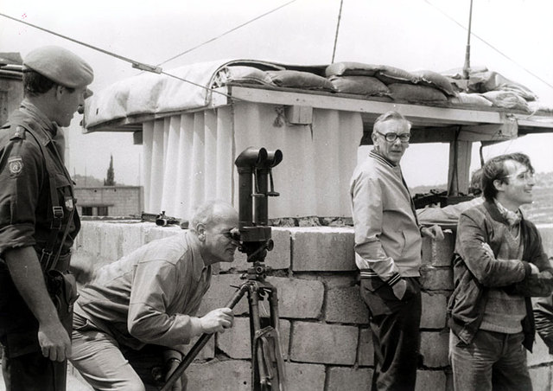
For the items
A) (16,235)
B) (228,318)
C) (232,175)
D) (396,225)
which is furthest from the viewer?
(232,175)

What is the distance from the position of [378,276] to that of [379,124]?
98cm

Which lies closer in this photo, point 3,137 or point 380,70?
point 3,137

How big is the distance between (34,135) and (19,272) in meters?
0.54

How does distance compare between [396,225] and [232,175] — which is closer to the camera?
[396,225]

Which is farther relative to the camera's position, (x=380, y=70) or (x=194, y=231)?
(x=380, y=70)

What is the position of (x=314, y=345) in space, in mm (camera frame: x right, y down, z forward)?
(265, 1035, 4688)

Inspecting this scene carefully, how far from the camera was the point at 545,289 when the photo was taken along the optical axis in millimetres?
4102

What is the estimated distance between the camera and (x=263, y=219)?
3.20m

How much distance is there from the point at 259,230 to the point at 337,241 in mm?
1640

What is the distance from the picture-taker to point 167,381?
3164 mm

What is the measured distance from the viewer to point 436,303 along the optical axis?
16.1ft

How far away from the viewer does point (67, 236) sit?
2852 mm

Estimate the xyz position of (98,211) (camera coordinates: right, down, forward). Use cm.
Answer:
(-465, 42, 1769)

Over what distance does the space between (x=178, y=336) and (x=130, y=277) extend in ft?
1.34

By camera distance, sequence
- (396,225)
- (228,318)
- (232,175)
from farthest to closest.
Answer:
(232,175) > (396,225) > (228,318)

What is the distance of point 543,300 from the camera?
13.2ft

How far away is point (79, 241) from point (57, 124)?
3.82 meters

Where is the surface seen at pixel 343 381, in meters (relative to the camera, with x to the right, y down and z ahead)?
(0.47, 1.30, 4.74)

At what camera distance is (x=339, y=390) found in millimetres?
4730

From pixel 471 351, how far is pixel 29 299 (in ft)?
8.73

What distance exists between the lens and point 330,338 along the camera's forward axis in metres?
4.70

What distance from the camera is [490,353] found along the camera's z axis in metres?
4.06
